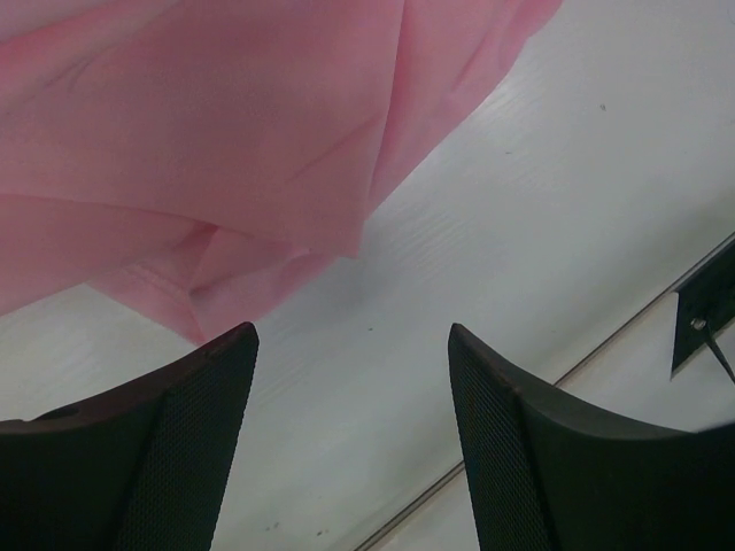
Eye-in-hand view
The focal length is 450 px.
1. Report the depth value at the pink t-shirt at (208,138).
Roughly 15.9 centimeters.
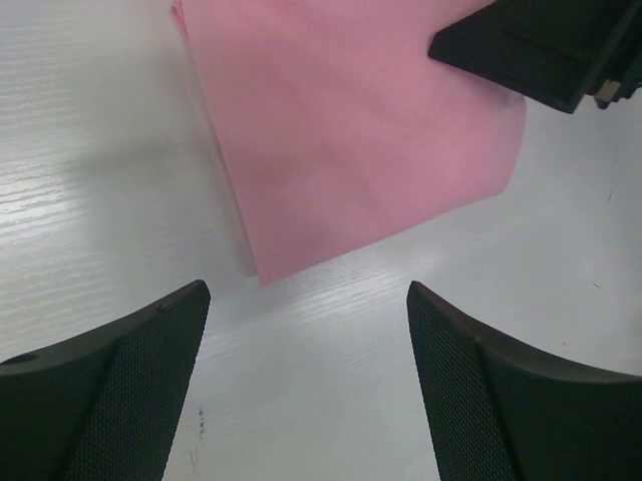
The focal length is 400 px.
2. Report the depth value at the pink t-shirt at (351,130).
Roughly 23.9 centimeters.
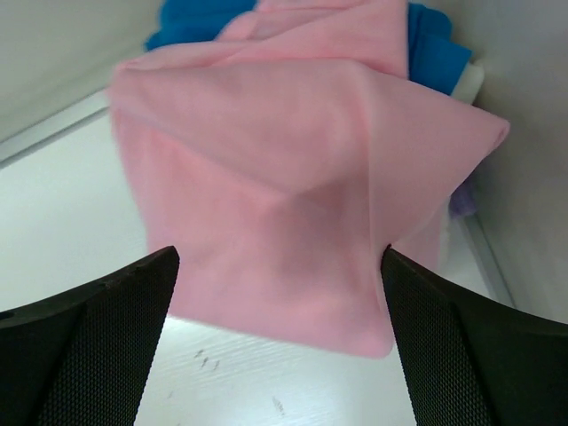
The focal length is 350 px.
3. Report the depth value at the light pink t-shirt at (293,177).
Roughly 19.0 centimeters.
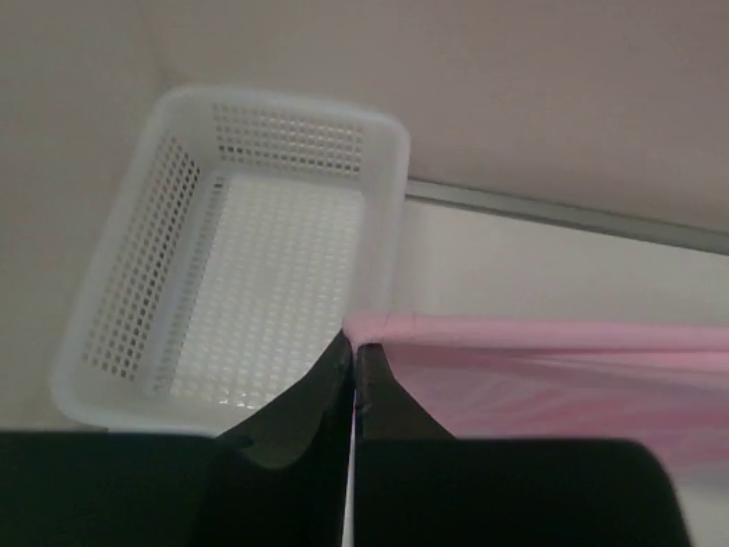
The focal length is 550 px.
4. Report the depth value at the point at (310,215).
Roughly 63.6 centimeters.
